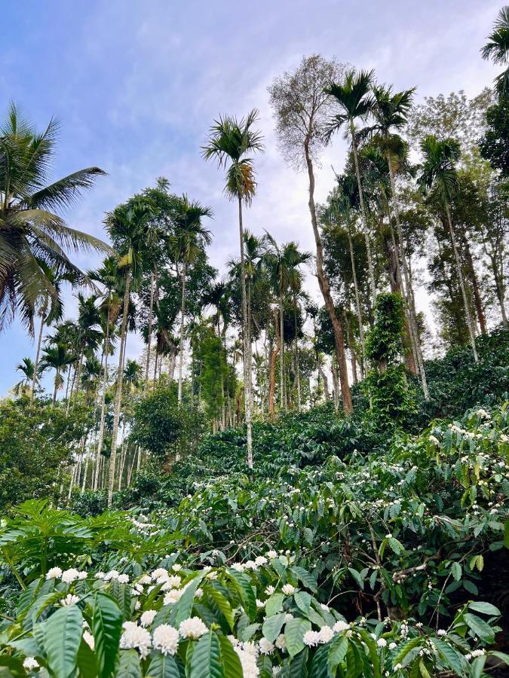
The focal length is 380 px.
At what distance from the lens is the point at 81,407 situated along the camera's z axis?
11383 millimetres

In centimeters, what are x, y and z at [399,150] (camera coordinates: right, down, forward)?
(479, -625, 1262)

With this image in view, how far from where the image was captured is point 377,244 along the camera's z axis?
1866 cm

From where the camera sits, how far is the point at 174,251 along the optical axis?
16.7m

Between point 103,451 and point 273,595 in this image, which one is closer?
point 273,595

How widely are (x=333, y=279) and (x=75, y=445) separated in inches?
569

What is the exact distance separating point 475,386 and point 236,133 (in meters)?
8.77

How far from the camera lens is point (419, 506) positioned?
2.51m

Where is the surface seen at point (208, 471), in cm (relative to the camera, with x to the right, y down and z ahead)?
(-115, 332, 953)

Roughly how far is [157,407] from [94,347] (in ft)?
28.9

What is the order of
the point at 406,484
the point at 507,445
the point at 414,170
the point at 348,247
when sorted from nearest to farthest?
the point at 507,445 < the point at 406,484 < the point at 414,170 < the point at 348,247

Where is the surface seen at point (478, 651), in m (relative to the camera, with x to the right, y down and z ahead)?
(0.75, 1.04, 1.27)

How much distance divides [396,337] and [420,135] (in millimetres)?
12911

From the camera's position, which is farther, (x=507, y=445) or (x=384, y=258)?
(x=384, y=258)

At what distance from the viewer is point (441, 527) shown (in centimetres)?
254

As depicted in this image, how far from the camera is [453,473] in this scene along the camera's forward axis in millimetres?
2816

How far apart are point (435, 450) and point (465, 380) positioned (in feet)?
26.0

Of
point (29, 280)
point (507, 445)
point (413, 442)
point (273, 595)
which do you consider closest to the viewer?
point (273, 595)

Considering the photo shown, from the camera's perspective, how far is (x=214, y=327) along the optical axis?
22.2 meters

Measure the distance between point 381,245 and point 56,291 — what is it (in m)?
14.5

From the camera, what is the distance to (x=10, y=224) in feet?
25.7

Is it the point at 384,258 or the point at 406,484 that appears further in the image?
the point at 384,258

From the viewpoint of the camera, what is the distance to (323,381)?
29.7 meters
